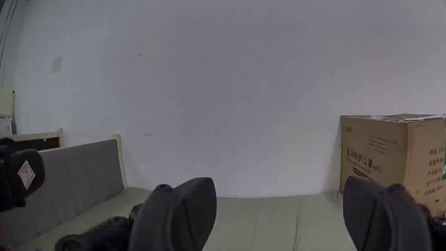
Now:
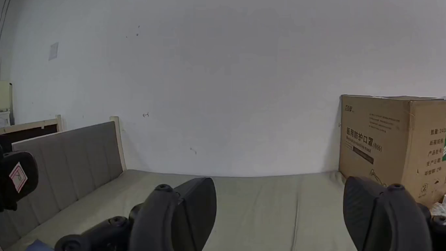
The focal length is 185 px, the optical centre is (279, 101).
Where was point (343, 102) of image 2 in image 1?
[343, 122]
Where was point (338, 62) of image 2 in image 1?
[337, 83]
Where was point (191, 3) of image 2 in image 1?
[192, 24]
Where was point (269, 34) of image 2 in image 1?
[269, 56]
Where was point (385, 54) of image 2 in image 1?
[384, 72]
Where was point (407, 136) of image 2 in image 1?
[405, 157]
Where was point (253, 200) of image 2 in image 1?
[254, 221]
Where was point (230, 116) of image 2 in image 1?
[231, 137]
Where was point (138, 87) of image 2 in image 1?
[140, 106]
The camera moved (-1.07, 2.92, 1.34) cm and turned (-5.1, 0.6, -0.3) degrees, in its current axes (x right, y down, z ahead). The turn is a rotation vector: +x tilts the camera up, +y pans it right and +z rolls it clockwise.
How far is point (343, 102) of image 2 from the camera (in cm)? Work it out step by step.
In image 1: (343, 122)
Lens distortion: small
Corrected for the turn = (343, 122) rotated by (5.1, -0.6, 0.3) degrees = (340, 106)
Parallax in y = 106 - 102 = 4 px, too small to triangulate
Depth by eye ≈ 109.0 cm
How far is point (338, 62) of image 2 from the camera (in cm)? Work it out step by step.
In image 1: (337, 83)
Lens distortion: small
Corrected for the turn = (337, 83) rotated by (5.1, -0.6, 0.3) degrees = (336, 67)
Parallax in y = 67 - 62 = 5 px, too small to triangulate
Depth by eye ≈ 111.0 cm
